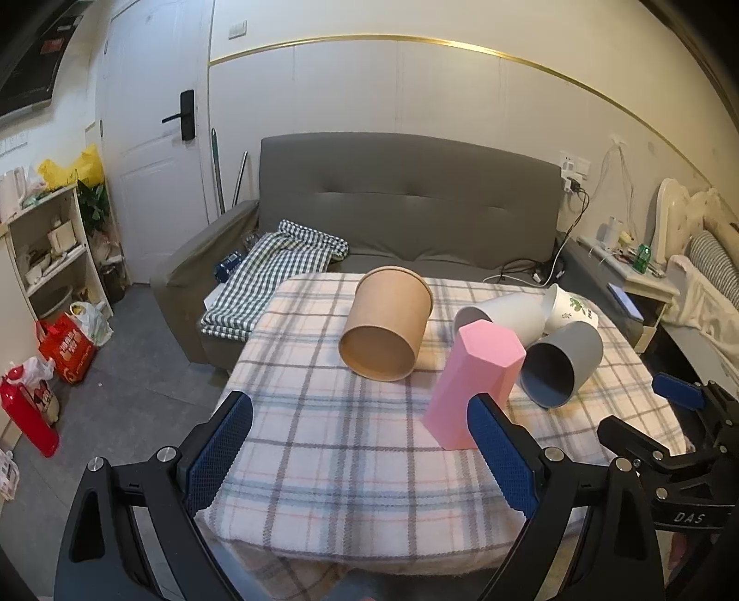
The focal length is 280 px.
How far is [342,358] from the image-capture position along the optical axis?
27.3cm

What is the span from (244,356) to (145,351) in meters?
1.09

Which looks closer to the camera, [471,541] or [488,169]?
[471,541]

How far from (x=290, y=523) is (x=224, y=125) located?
1.33 metres

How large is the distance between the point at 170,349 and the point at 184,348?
1.242 ft

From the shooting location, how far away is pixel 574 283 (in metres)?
0.78

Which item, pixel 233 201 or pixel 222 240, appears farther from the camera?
pixel 233 201

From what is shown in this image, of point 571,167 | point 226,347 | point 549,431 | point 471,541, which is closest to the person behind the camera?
point 471,541

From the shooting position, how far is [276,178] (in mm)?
941

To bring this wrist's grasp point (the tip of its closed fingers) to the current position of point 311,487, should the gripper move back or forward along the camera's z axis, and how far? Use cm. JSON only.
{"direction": "forward", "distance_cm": 5.4}

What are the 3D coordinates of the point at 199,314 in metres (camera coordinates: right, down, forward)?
(-0.471, -0.004, 0.751)

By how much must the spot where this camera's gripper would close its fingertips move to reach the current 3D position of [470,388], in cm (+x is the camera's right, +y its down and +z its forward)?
(7.8, 1.5, 5.0)

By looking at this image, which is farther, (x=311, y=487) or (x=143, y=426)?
(x=143, y=426)

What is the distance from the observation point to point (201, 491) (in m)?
0.06

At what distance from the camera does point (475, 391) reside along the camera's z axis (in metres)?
0.18

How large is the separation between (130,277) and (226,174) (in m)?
1.09

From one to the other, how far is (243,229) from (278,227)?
0.14 m

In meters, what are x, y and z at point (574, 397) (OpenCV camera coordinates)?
(0.248, 0.093, 0.247)

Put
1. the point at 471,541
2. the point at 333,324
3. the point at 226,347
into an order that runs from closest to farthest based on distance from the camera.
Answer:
the point at 471,541 < the point at 333,324 < the point at 226,347

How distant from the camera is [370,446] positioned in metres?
0.22

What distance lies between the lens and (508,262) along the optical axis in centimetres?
95.5

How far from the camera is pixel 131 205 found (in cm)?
115.4

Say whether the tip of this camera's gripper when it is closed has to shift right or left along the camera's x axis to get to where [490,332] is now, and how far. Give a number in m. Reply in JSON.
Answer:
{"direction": "right", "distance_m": 0.097}

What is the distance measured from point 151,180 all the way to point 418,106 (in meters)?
1.33

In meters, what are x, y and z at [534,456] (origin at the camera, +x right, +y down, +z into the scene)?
(0.053, 0.042, 0.066)

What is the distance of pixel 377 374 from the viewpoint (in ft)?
0.92

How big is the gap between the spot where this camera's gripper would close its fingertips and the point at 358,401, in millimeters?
133
